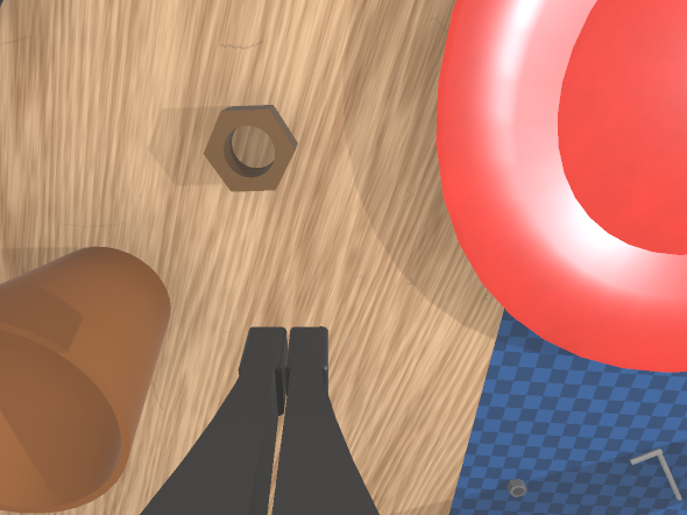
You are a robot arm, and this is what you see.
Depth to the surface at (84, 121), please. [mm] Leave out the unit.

194

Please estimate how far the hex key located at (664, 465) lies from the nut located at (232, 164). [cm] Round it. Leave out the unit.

30

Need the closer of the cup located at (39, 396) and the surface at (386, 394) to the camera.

cup located at (39, 396)

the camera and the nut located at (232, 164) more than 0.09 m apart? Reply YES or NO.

YES

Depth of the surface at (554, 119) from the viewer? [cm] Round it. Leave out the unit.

19

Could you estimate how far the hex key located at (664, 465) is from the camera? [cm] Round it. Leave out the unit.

28

